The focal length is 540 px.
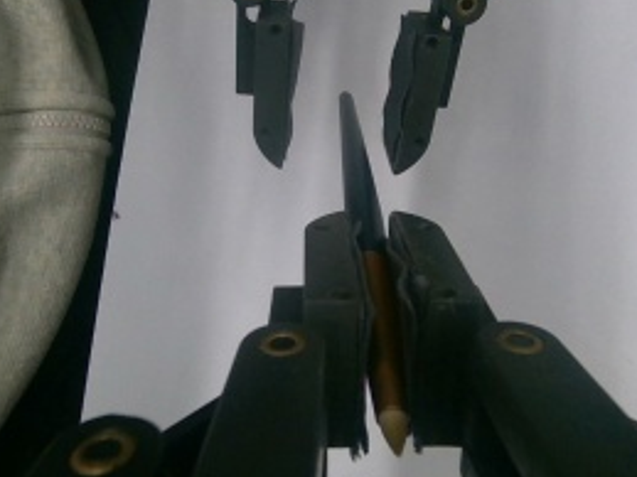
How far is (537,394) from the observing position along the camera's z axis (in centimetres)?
6.2

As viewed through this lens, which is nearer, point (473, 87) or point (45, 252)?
point (473, 87)

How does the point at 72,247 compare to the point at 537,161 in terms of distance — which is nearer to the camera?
the point at 537,161

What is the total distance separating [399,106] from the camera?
147 millimetres

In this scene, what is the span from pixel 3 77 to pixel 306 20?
14.5 cm

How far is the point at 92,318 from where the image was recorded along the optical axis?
0.273 meters

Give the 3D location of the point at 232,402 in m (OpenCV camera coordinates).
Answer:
(-0.010, 0.019, 0.063)

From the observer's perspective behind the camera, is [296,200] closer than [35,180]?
Yes

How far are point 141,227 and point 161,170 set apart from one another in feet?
0.081

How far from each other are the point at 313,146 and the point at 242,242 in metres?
0.050

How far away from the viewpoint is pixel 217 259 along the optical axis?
0.220m

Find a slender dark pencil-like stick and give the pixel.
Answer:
(357, 158)

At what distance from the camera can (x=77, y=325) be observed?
27.4 centimetres

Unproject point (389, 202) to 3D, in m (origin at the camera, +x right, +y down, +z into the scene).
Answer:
(0.030, -0.015, 0.223)

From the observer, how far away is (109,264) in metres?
0.219

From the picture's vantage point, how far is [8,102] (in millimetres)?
248

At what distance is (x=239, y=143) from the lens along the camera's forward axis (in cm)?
22.4

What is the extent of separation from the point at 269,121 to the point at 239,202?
87mm
